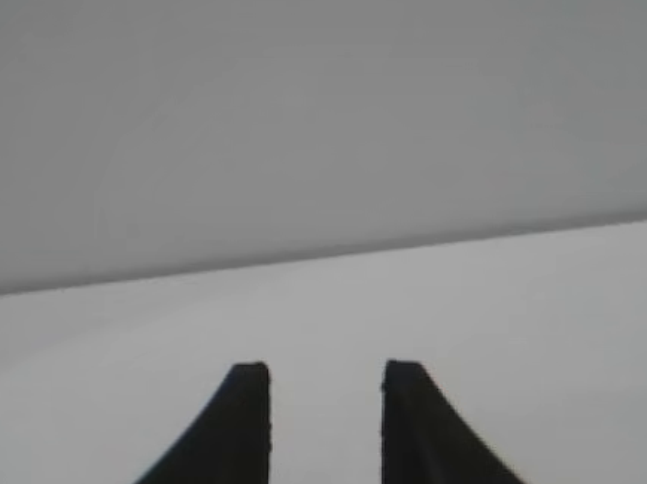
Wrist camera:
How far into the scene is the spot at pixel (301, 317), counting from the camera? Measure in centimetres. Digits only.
43.1
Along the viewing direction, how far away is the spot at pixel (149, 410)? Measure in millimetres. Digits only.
394
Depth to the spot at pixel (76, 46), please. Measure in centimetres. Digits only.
43.0
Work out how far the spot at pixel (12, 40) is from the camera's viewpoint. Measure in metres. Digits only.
0.427
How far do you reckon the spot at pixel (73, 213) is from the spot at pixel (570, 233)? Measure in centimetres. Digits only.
31.2
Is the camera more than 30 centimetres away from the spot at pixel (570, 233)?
Yes
